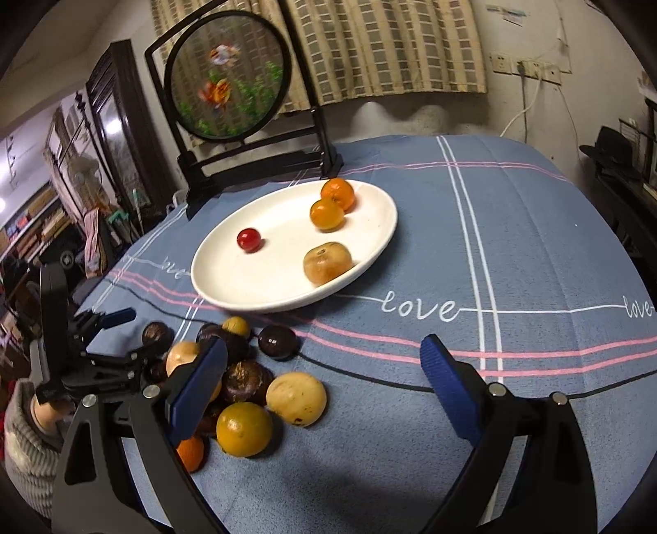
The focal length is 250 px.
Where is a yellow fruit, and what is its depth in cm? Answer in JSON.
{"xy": [295, 395], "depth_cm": 13.9}
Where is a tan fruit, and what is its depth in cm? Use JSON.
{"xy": [329, 260], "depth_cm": 21.5}
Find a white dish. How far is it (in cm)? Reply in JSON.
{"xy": [265, 280], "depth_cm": 27.1}
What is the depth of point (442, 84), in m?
0.607
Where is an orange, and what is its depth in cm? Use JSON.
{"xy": [338, 189], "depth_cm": 31.3}
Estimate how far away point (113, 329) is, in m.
0.280
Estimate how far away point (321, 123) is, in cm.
39.3
